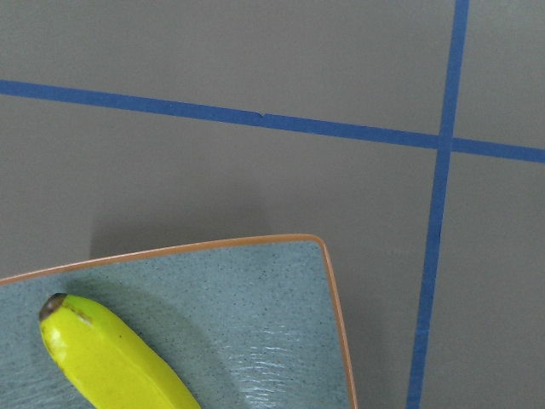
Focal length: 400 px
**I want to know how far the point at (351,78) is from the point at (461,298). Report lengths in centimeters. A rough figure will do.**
They're about 18 centimeters apart.

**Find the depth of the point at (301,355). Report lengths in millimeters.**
Roughly 233 millimeters.

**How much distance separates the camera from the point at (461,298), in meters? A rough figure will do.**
0.29 meters, roughly.

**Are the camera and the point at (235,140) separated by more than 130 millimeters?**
Yes.

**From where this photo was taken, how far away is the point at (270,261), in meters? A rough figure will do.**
Roughly 0.22 meters from the viewpoint.

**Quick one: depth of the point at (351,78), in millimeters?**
Roughly 284 millimeters.

